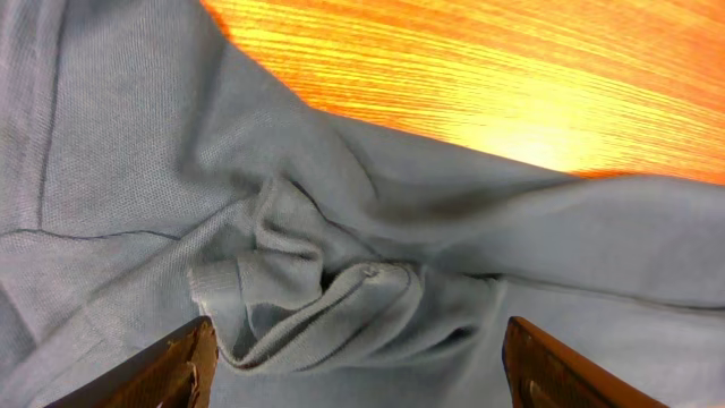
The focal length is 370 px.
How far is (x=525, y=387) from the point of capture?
0.278 ft

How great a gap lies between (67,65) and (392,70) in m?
0.151

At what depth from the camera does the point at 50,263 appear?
0.530ft

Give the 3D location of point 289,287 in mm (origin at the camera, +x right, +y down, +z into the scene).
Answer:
(-39, 44, 196)

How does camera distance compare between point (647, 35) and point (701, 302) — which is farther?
point (701, 302)

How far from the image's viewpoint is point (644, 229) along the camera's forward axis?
0.298 m

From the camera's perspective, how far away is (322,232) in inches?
8.00

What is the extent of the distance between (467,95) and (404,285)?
12.0 cm

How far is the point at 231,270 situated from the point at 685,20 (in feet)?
1.214

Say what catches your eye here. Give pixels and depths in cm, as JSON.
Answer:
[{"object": "bunched collar fabric", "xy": [307, 296], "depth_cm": 20.0}]

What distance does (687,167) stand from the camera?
30.5 cm

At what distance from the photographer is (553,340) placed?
0.251 feet

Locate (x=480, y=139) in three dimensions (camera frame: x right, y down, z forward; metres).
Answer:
(0.074, -0.041, 0.231)

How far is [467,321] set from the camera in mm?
239

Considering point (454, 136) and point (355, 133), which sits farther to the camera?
point (454, 136)

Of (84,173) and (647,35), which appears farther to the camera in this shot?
(647,35)

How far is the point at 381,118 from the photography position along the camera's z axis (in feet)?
0.675

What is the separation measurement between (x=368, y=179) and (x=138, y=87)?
12.0 cm
